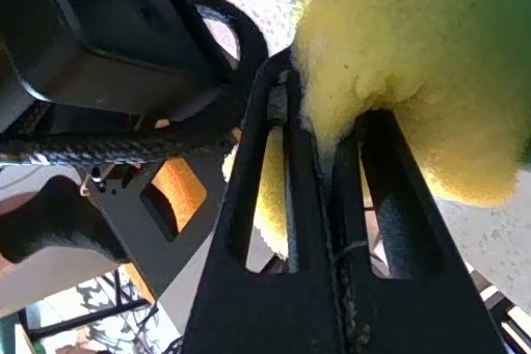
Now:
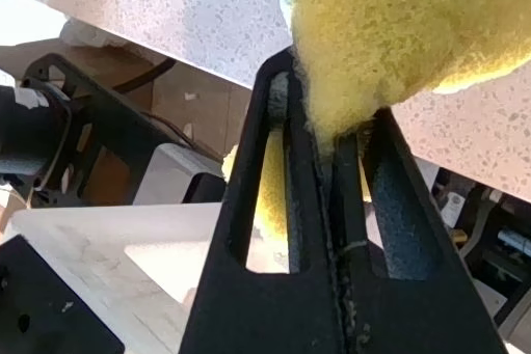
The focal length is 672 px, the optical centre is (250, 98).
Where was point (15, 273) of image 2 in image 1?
out of view
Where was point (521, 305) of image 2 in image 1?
out of view
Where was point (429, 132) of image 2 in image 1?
out of view
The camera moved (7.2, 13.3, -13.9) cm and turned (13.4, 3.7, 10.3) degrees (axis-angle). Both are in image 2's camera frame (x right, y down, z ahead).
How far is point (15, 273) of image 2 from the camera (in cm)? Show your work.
Same point in image 1: out of view, so can't triangulate
Depth by eye ≈ 32.0 cm
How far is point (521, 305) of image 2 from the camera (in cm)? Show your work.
Same point in image 1: out of view, so can't triangulate
Depth by eye ≈ 94.3 cm
